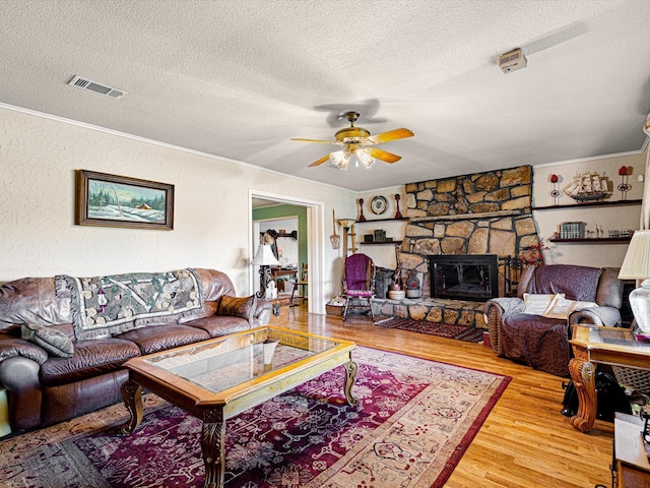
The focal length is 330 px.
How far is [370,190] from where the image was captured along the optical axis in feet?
22.3

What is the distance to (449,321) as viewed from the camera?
5.13 metres

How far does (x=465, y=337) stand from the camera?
442cm

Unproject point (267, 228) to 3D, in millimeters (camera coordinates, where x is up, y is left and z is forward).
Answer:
(468, 1704, 9680)

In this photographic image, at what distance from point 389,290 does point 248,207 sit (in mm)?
3062

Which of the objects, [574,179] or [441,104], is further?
[574,179]

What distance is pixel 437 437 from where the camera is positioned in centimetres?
207

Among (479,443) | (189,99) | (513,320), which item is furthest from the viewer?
(513,320)

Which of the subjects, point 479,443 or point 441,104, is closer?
point 479,443

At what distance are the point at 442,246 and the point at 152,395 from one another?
192 inches

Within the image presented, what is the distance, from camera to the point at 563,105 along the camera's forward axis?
2.87 metres

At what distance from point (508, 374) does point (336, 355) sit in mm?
1883

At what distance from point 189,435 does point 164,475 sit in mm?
382

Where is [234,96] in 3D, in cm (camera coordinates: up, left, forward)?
(120, 74, 265)

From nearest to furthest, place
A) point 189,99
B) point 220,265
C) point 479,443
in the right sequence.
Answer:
point 479,443, point 189,99, point 220,265

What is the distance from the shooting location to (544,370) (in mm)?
3143

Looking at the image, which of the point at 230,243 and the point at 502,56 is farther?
the point at 230,243

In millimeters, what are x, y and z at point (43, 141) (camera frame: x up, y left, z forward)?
(930, 2569, 2971)

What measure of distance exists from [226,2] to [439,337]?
4272 mm

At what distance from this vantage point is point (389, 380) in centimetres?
298

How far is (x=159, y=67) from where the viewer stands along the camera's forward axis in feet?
7.36

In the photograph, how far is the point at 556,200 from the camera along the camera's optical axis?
4.88m

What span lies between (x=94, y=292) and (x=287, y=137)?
2432mm
